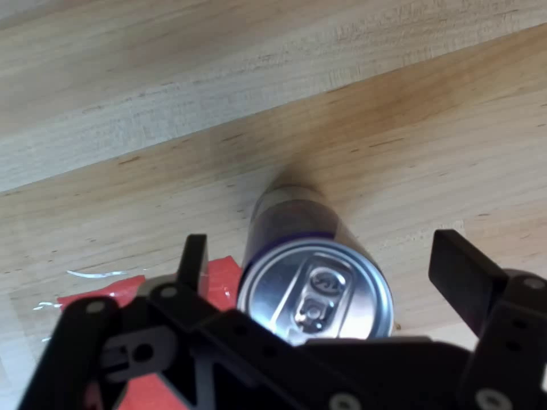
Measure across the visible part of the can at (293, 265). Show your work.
Actual size ≈ 4.1 cm
Opposite edges: (243, 270), (370, 258)
Apparent size = √((370 − 243)² + (270 − 258)²) = 128 px
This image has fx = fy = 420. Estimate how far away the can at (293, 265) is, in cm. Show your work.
Distance from the camera = focal length × actual size / apparent size = 420 × 4.1 / 128 = 13.5 cm
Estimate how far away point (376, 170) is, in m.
0.259
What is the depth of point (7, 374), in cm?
30.0
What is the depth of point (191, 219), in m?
0.272
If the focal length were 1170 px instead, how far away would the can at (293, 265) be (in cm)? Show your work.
Distance from the camera = focal length × actual size / apparent size = 1170 × 4.1 / 128 = 37.5 cm
